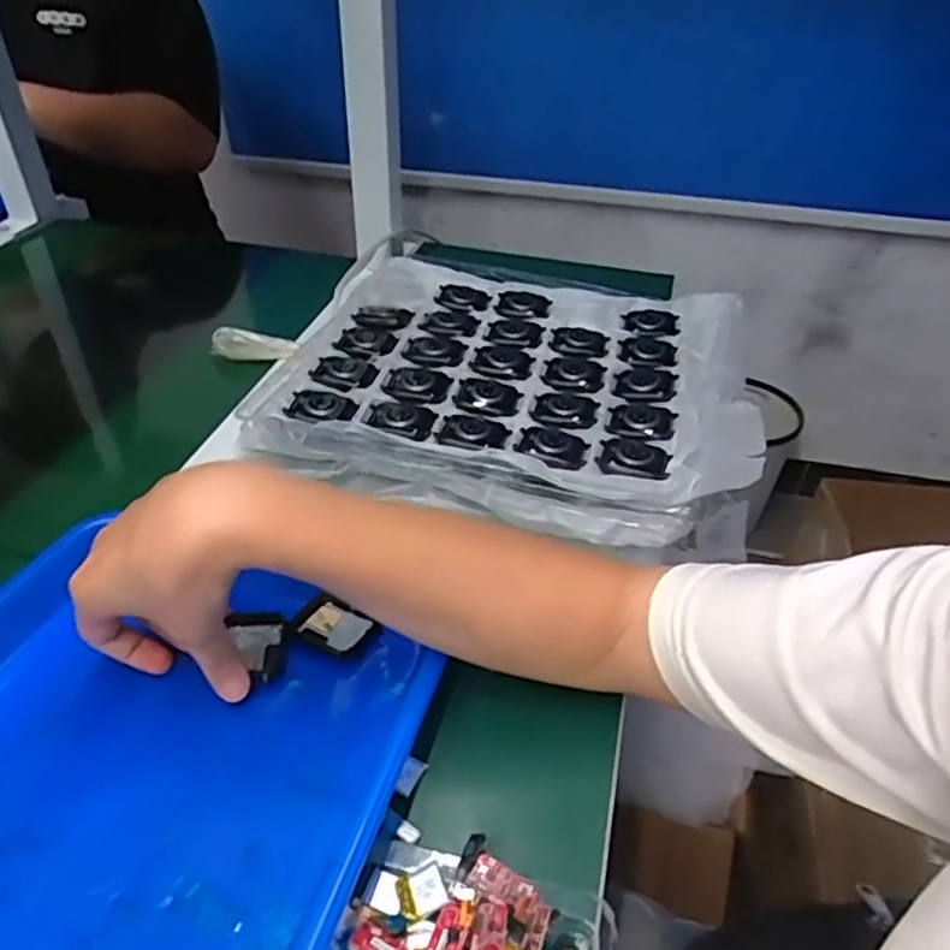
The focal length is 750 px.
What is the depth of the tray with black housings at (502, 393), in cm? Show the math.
Edges: (237, 409), (761, 474)
True span ≈ 39.1 cm
Span in the image = √((761 − 237)² + (474 − 409)²) = 528 px
Distance from the camera = focal length × true span ÷ span in the image = 750 × 39.1 ÷ 528 = 55.5 cm
